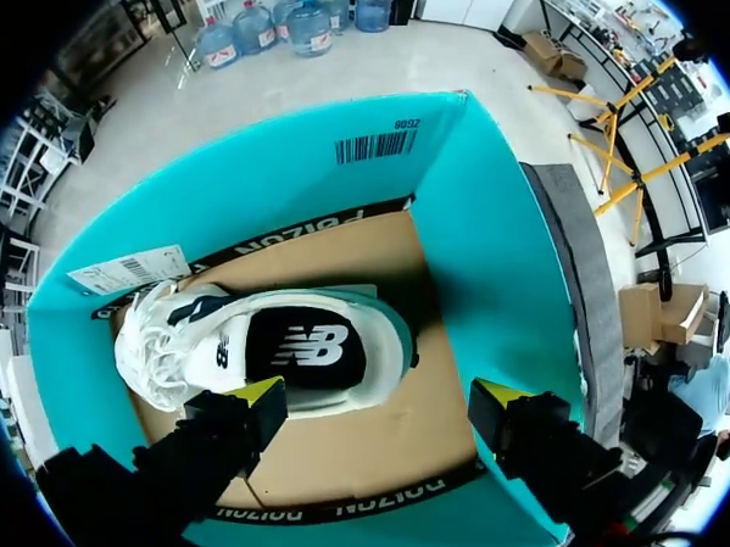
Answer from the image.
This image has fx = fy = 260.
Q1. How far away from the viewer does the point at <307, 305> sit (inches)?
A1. Approx. 5.4 in.

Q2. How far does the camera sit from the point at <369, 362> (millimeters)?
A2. Approx. 114 mm.

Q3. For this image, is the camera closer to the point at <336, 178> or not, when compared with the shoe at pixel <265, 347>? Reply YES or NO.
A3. YES.

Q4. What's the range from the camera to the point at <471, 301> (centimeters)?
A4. Approx. 16.0 cm.

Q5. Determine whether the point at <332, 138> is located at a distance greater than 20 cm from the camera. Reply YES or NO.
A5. NO.

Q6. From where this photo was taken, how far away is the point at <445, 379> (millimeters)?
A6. Approx. 213 mm.

